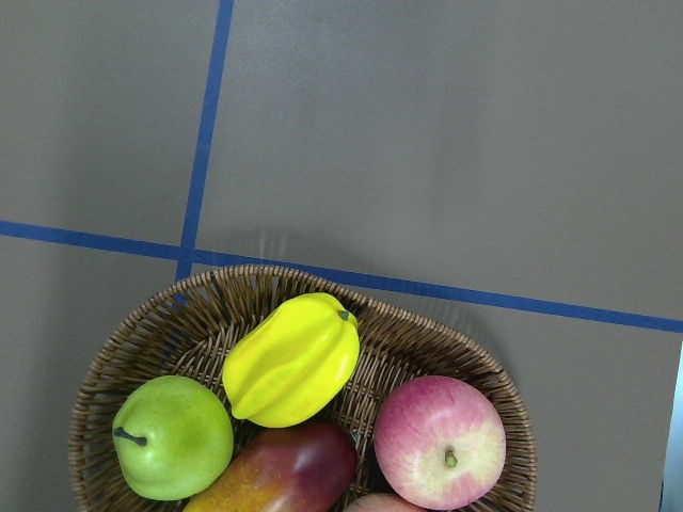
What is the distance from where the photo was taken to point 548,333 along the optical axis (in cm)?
38.9

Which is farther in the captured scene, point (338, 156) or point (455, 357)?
point (338, 156)

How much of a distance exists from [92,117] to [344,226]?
195mm

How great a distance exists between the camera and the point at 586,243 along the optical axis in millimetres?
392

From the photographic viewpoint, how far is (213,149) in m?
0.359

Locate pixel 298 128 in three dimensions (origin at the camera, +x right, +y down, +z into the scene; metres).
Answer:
(-0.032, -0.093, 0.366)

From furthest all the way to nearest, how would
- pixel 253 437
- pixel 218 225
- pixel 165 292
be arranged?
pixel 218 225, pixel 253 437, pixel 165 292

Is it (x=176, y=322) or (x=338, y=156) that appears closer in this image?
(x=176, y=322)

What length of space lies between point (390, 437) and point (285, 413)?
0.067 metres

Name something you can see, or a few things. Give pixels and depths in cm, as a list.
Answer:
- reddish mango (289, 469): 30.3 cm
- pink apple (440, 440): 29.1 cm
- green fruit (173, 435): 28.7 cm
- basket (272, 280): 32.6 cm
- yellow star fruit (290, 357): 28.9 cm

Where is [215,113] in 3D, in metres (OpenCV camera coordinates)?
(-0.092, -0.103, 0.359)

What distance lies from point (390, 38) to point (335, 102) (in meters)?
0.065

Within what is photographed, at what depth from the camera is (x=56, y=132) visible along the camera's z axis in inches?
13.61

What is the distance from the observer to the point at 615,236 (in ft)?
1.297

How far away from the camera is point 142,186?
13.89 inches

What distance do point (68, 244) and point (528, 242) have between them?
0.342 m

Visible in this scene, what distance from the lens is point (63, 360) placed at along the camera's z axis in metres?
0.347

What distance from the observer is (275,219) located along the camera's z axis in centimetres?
36.4
